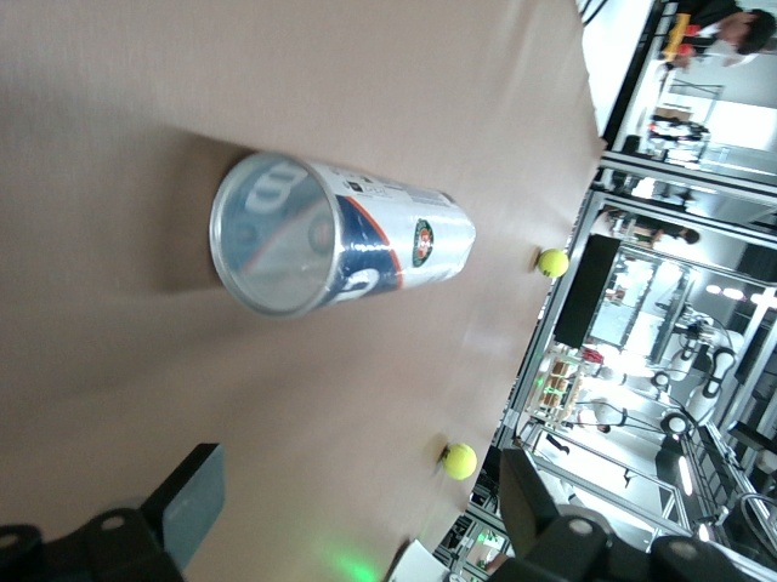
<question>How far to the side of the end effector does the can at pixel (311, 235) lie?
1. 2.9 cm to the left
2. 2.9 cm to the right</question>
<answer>1. 2.9 cm to the left</answer>
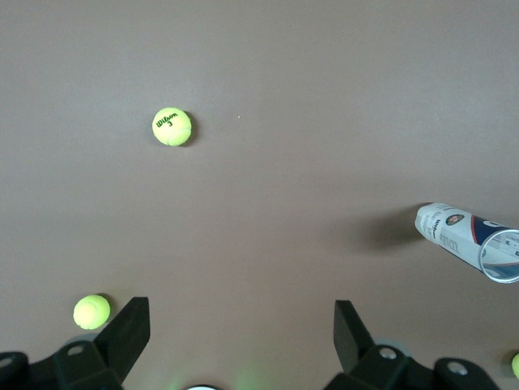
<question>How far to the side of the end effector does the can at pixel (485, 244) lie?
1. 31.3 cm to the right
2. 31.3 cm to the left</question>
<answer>1. 31.3 cm to the right</answer>
